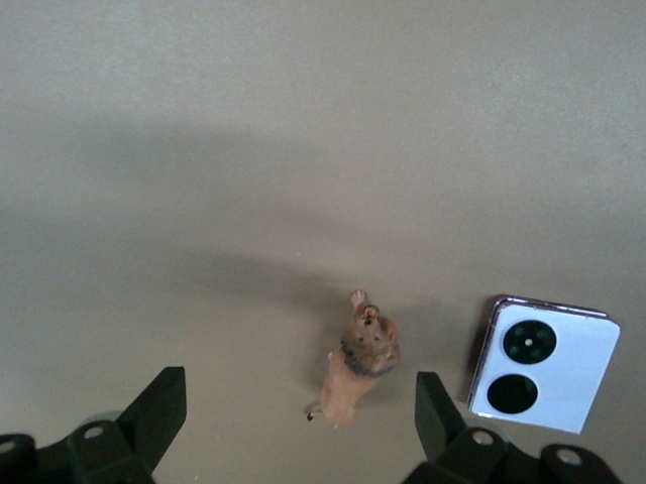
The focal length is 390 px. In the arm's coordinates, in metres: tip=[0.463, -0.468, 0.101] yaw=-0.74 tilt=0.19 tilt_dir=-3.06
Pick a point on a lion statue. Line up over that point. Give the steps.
Lion statue: at (358, 366)
Spot straight below the gripper: (332, 299)
Error right in the picture ≈ 0.021 m
Error up in the picture ≈ -0.012 m
Picture right, in the arm's axes = (cos(yaw), sin(yaw)) = (cos(-0.74), sin(-0.74)) = (0.738, -0.674)
Picture up, in the arm's axes = (-sin(yaw), cos(yaw)) = (0.674, 0.738)
Move = error right × picture right + error up × picture up = 0.021 × (0.738, -0.674) + (-0.012) × (0.674, 0.738) = (0.007, -0.023) m
Goal = tip + move = (0.463, -0.468) + (0.007, -0.023) = (0.470, -0.491) m
Distance to move = √(0.007² + (-0.023)²) = 0.024 m
Lined up before moving (within 0.02 m)? 0.024 ≥ 0.02, so no
